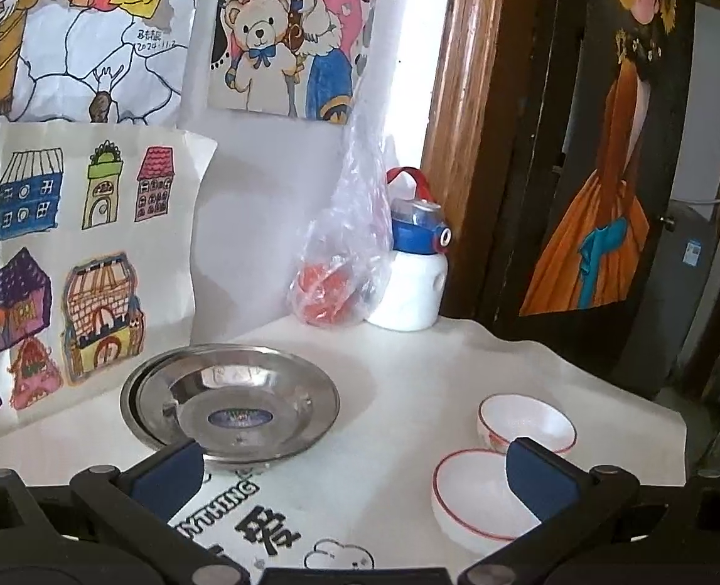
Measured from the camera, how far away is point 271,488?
29.5 centimetres

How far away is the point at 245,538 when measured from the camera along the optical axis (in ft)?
0.815

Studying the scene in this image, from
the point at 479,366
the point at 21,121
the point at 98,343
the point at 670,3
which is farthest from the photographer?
the point at 670,3

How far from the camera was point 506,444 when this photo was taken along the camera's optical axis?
330 millimetres

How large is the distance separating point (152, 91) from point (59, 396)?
251mm

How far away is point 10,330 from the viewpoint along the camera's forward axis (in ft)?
0.869

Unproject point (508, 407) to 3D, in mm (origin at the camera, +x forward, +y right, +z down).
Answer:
(390, 131, 99)

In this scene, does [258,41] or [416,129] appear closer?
[258,41]

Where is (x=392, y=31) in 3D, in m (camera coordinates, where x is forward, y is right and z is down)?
(0.579, 0.046, -0.364)

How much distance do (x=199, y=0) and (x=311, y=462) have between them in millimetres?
382

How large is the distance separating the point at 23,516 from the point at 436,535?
0.889 ft

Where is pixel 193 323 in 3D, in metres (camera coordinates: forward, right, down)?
(0.439, -0.163, 0.029)

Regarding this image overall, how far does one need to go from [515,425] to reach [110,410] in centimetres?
34.1

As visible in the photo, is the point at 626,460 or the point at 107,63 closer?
the point at 107,63

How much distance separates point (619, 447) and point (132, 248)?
48.6 cm

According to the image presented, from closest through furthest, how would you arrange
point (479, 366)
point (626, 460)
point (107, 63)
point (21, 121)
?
point (21, 121) → point (107, 63) → point (626, 460) → point (479, 366)

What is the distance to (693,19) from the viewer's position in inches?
39.84

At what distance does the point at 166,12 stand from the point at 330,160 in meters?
0.292

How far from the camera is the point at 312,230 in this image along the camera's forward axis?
52.0 cm

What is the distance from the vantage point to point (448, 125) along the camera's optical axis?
598 millimetres

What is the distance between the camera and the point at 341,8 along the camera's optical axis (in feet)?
1.553

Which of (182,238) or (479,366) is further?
(479,366)

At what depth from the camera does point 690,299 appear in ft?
5.357
